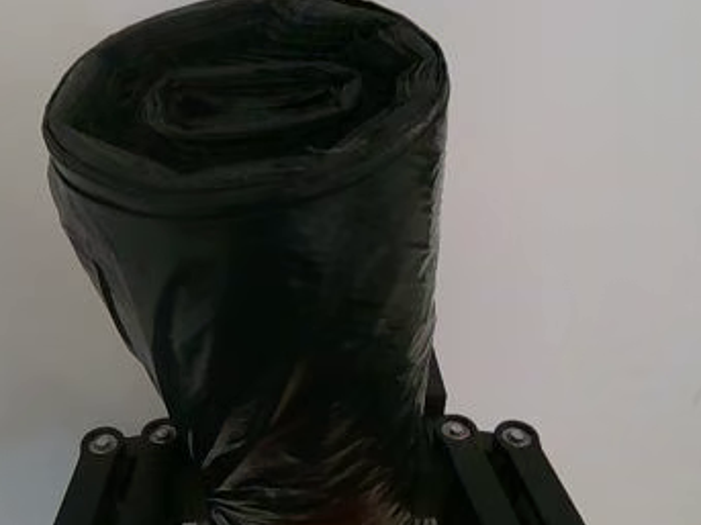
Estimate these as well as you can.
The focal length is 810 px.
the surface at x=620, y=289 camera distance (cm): 33.6
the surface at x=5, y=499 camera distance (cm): 17.0
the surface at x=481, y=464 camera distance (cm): 14.6
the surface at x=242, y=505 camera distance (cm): 13.5
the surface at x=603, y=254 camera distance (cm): 31.7
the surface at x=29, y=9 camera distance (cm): 14.5
